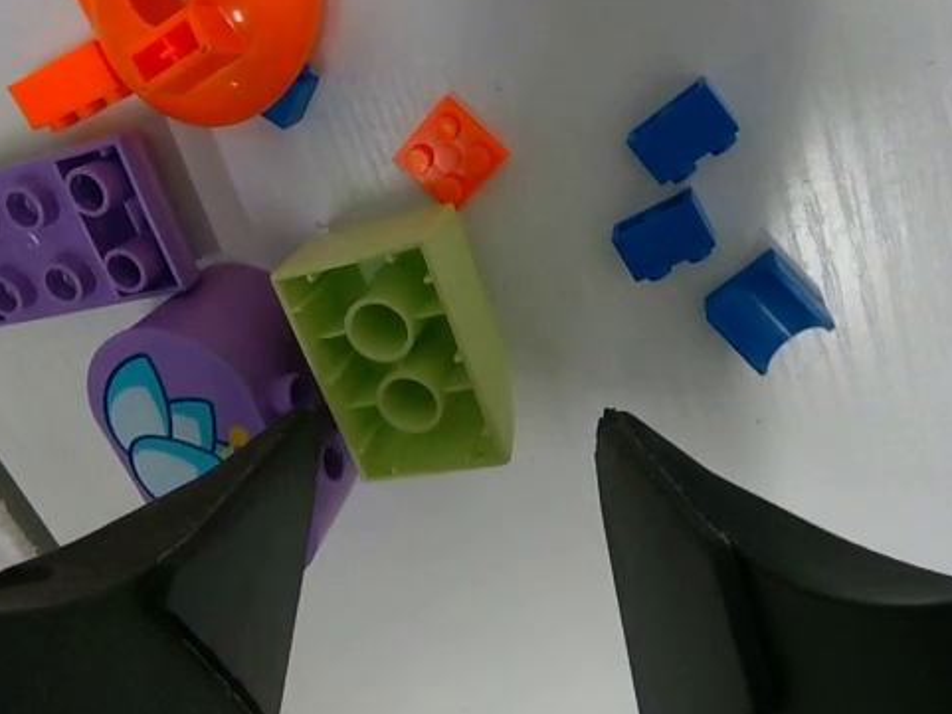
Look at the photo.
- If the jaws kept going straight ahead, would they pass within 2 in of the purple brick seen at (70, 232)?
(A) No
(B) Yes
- A
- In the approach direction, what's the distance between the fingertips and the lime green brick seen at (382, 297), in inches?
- 0.5 in
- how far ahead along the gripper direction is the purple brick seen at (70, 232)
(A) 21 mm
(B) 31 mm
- B
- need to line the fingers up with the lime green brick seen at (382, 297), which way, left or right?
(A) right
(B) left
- B
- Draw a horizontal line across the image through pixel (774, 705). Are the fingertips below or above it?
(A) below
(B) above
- B
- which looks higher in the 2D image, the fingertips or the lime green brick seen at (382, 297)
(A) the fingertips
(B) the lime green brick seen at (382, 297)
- B
